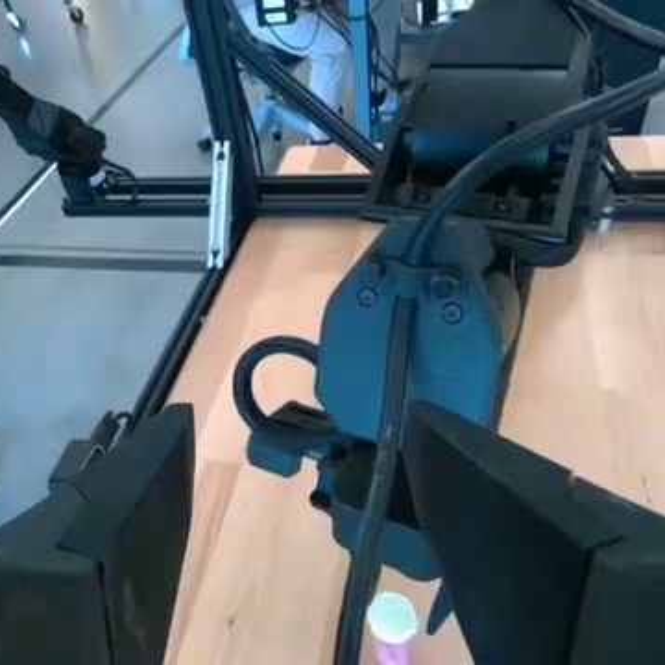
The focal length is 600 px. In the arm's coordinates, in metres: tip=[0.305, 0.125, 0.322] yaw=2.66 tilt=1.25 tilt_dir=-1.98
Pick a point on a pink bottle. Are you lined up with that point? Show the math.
Pink bottle: at (394, 627)
Where the gripper would land if lowered vertically: below the image
Error right in the image ≈ 0.020 m
Error up in the image ≈ 0.079 m
Image right, in the arm's axes = (cos(yaw), sin(yaw)) = (cos(2.66), sin(2.66)) = (-0.886, 0.463)
Image up, in the arm's axes = (-sin(yaw), cos(yaw)) = (-0.463, -0.886)
Move = error right × image right + error up × image up = 0.020 × (-0.886, 0.463) + 0.079 × (-0.463, -0.886) = (-0.054, -0.061) m
New position = tip + move = (0.305, 0.125) + (-0.054, -0.061) = (0.251, 0.064) m
Distance to move = √((-0.054)² + (-0.061)²) = 0.081 m
Lined up (within 0.02 m)? 0.081 ≥ 0.02, so no
